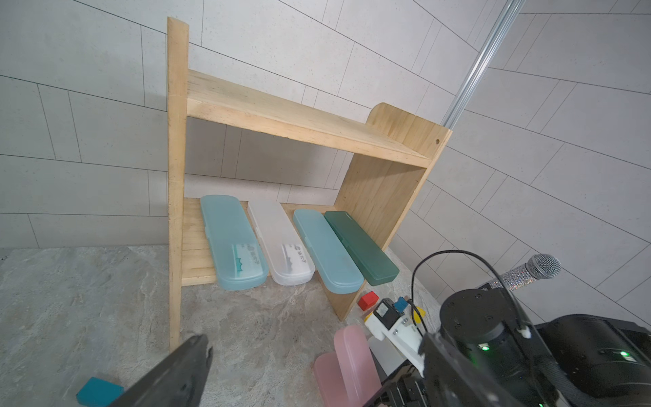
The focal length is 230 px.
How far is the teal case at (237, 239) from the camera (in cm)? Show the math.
Physical size: about 7.0 cm
Edge pixels: (209, 246), (254, 235)
Apparent size = sqrt((254 - 209)^2 + (246 - 235)^2) = 46 px
Distance = focal length * physical size / apparent size = 230 * 7.0 / 46 = 35.0 cm
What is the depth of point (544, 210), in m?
0.612
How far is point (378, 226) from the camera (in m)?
0.485
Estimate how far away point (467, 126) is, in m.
0.761
